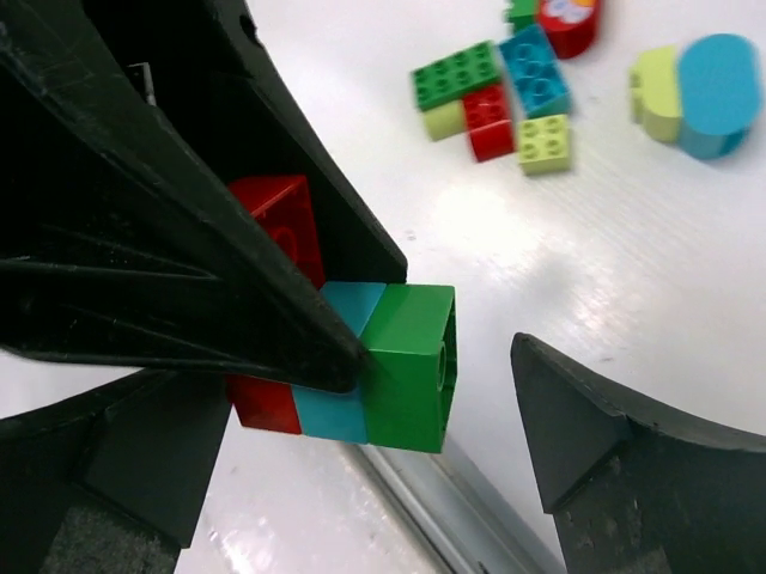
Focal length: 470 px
### If this photo were printed mirror-reversed across a two-page spread, which page would the teal-blue lego at x=719, y=71 be on, left or right?
Left.

### From the camera's perspective, is 'to the right of the teal-blue lego at x=719, y=71' a wrong description of where the red lego at x=487, y=110 is?
Yes.

### If the gripper moves right in the camera's view, relative to the dark green brick at x=459, y=74 is it heading away from it or toward it?
Toward it.

### If a wipe transition reveals the image starting from the left edge, is the gripper revealed after or before the dark green brick at x=459, y=74?
Before.

